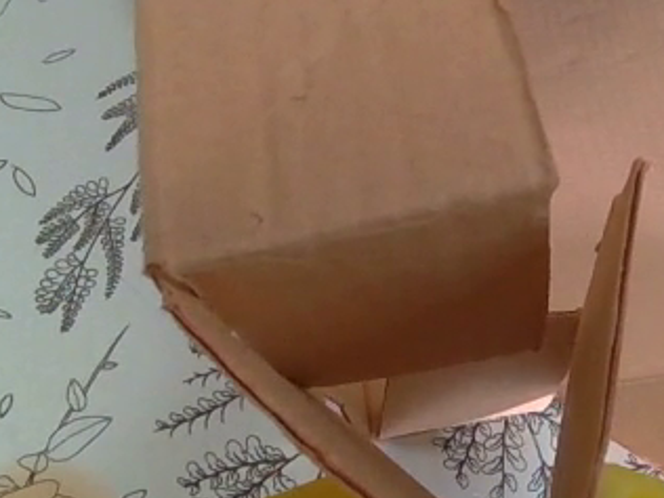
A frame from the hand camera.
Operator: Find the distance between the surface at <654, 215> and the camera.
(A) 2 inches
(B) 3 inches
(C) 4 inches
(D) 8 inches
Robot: D
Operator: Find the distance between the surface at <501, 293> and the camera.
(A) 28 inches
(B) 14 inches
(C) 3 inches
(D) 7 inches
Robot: C
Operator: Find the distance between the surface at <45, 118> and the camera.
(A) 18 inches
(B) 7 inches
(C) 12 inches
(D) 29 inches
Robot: B
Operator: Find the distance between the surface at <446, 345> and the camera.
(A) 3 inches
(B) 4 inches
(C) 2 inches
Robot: B
